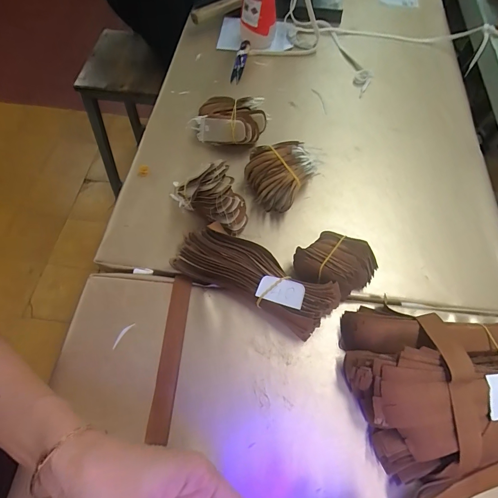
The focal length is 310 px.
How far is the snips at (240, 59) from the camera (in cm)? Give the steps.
Endpoints: (247, 40), (236, 83)
Real size ≈ 7.9 cm
Apparent size = √((247 − 236)² + (83 − 40)²) = 44 px
Distance from the camera = focal length × real size ÷ apparent size = 310 × 7.9 ÷ 44 = 55.7 cm
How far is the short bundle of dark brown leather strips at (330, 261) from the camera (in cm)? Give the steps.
Endpoints: (298, 247), (370, 282)
Real size ≈ 9.3 cm
Apparent size = √((370 − 298)² + (282 − 247)²) = 80 px
Distance from the camera = focal length × real size ÷ apparent size = 310 × 9.3 ÷ 80 = 36.0 cm
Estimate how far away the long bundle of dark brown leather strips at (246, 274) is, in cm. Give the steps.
Endpoints: (185, 236), (328, 314)
Real size ≈ 18.4 cm
Apparent size = √((328 − 185)² + (314 − 236)²) = 163 px
Distance from the camera = focal length × real size ÷ apparent size = 310 × 18.4 ÷ 163 = 35.0 cm
